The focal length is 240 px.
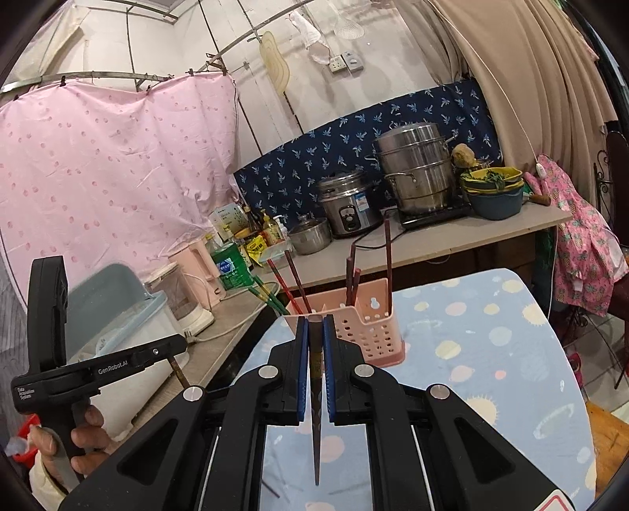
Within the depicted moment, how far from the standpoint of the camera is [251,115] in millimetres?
1228

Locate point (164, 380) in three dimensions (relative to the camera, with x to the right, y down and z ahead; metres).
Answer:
(-0.363, 0.279, 0.453)

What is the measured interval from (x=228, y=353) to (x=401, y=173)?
769 mm

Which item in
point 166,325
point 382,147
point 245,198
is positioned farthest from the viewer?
point 245,198

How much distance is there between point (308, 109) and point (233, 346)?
1221 millimetres

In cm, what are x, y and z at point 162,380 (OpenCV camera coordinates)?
(-36.2, 27.4, 44.2)

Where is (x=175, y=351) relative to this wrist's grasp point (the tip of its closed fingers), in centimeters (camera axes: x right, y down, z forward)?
(-13.1, 4.4, 5.9)

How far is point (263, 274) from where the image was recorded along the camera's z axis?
1024 millimetres

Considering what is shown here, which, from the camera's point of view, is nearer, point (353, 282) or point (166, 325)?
point (353, 282)

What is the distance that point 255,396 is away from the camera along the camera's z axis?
2.47 inches

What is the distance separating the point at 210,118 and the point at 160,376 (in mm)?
1256

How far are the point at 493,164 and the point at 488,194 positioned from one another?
40.8cm

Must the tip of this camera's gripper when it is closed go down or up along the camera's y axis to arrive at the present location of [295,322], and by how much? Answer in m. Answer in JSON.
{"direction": "down", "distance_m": 0.062}

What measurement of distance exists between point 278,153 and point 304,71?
1.715 feet

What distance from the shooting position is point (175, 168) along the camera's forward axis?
0.960m

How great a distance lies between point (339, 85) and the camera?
104.6 centimetres

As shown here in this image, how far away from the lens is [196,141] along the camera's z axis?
3.338ft

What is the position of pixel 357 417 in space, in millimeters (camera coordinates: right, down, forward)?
(12, 45, 61)

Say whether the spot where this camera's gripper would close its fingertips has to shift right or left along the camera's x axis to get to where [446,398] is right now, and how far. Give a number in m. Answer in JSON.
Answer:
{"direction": "right", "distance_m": 0.036}

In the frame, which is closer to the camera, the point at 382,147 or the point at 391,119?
the point at 382,147

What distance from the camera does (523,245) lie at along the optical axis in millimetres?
625

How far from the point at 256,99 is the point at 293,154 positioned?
0.470m

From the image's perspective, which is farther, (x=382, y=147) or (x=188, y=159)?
(x=188, y=159)

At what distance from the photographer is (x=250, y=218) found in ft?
4.052

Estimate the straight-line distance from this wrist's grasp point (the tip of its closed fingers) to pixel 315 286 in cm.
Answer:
67.3

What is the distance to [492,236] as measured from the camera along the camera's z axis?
573mm

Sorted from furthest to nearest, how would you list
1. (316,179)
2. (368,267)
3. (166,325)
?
1. (316,179)
2. (368,267)
3. (166,325)
